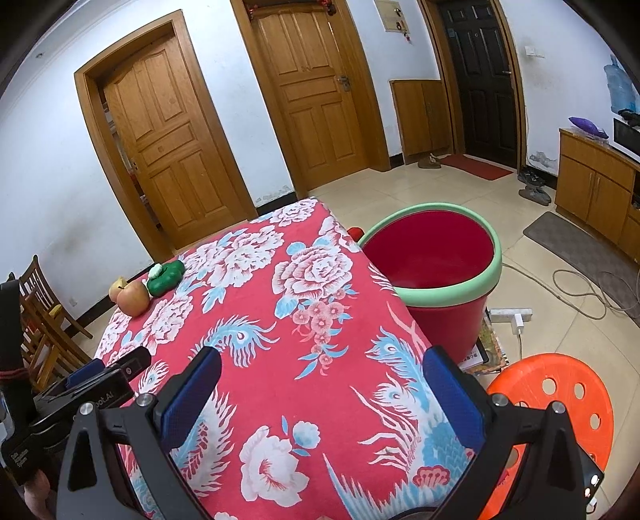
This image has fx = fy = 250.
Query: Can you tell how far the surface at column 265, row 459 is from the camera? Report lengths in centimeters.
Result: I'd say 15.7 cm.
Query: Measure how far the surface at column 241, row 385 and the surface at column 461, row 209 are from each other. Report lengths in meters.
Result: Looks like 0.425 m.
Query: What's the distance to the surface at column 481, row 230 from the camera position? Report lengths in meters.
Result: The camera is 0.339 m from the surface at column 481, row 230.
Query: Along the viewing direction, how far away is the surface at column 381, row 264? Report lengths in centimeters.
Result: Estimated at 47.0 cm.
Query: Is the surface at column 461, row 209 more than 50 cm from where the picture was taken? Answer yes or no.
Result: no
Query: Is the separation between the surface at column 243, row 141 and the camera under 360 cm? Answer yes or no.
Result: yes
